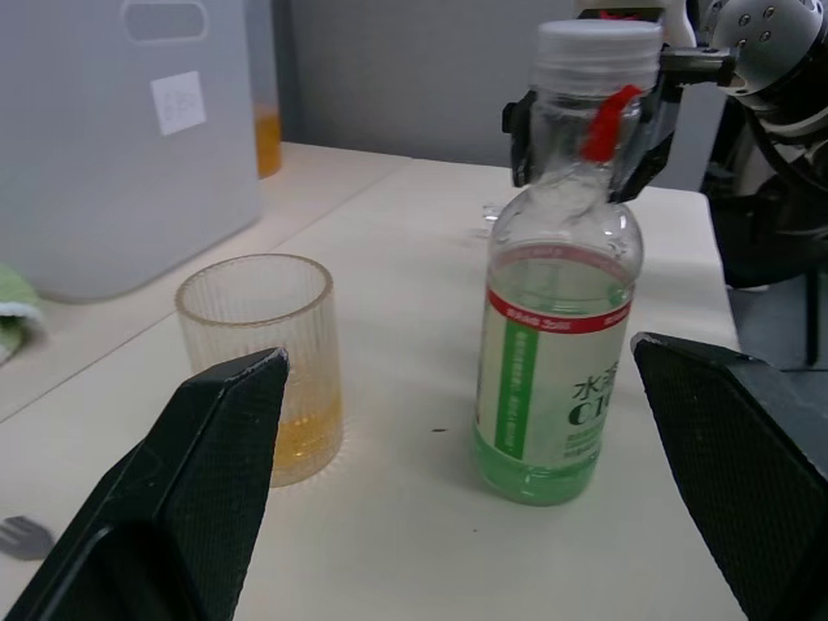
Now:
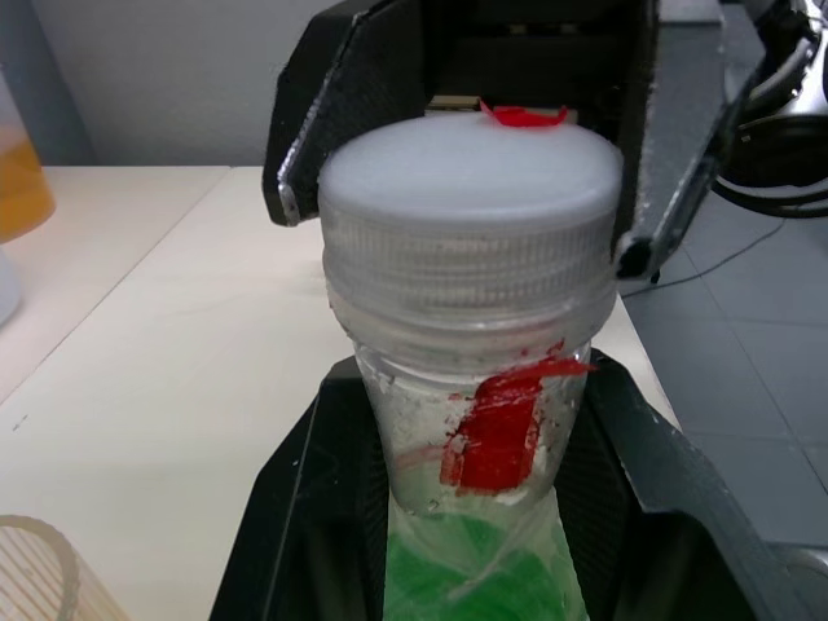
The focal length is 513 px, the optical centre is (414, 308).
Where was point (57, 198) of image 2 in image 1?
[284, 161]
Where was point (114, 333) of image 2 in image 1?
[317, 245]
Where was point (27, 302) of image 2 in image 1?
[261, 218]
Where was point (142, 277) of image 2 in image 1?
[340, 217]
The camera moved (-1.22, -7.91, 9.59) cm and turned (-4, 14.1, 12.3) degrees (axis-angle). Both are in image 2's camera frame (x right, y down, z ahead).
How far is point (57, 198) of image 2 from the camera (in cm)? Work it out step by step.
In image 1: (284, 161)
Lens distortion: small
With the camera's turn undone = (284, 161) rotated by (4, -14.1, -12.3) degrees = (96, 153)
Shift in y = 153 - 198 = -45 px
Pixels from centre = 153 - 308 = -155 px
Depth = (focal length × move down - pixels from centre × move ahead) / shift = (513 × (-7.91) - (-155) × 9.59) / (-45) = (-4057.83 - (-1486.45)) / (-45) = -2571.38 / (-45) = 57.1 cm
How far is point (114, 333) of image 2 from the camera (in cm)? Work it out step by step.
In image 1: (317, 245)
Lens distortion: small
With the camera's turn undone = (317, 245) rotated by (4, -14.1, -12.3) degrees = (159, 240)
Shift in y = 240 - 333 = -93 px
Pixels from centre = 240 - 308 = -68 px
Depth = (focal length × move down - pixels from centre × move ahead) / shift = (513 × (-7.91) - (-68) × 9.59) / (-93) = (-4057.83 - (-652.12)) / (-93) = -3405.71 / (-93) = 36.6 cm
